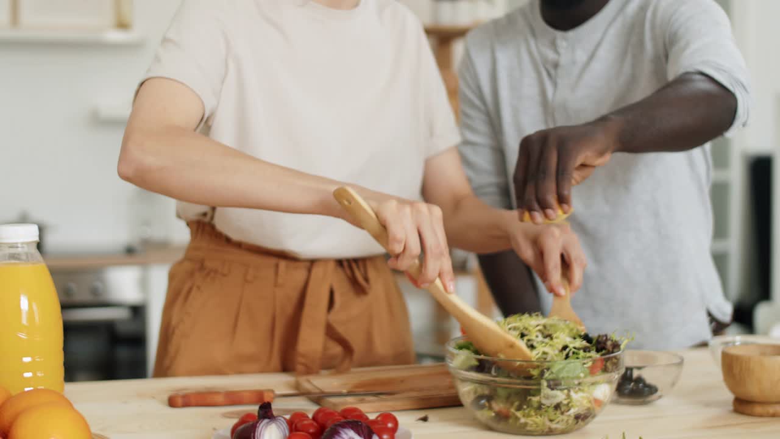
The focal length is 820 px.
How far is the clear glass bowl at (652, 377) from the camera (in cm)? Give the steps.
Endpoints: (613, 401), (683, 357)
Physical size ≈ 11.0 cm
Size in pixels = √((683 − 613)² + (401 − 357)²) = 83 px
Distance from the camera = focal length × physical size ÷ size in pixels = 820 × 11.0 ÷ 83 = 108.7 cm
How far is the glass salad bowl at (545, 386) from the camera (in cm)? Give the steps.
Endpoints: (445, 355), (623, 371)
Physical size ≈ 20.3 cm
Size in pixels = √((623 − 445)² + (371 − 355)²) = 179 px
Distance from the camera = focal length × physical size ÷ size in pixels = 820 × 20.3 ÷ 179 = 93.0 cm
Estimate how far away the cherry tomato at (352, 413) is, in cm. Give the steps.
Endpoints: (340, 412), (364, 413)
Physical size ≈ 2.6 cm
Size in pixels = √((364 − 340)² + (413 − 412)²) = 24 px
Distance from the camera = focal length × physical size ÷ size in pixels = 820 × 2.6 ÷ 24 = 88.8 cm
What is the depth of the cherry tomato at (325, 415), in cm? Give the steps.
Endpoints: (313, 412), (339, 419)
Physical size ≈ 2.8 cm
Size in pixels = √((339 − 313)² + (419 − 412)²) = 27 px
Distance from the camera = focal length × physical size ÷ size in pixels = 820 × 2.8 ÷ 27 = 85.0 cm
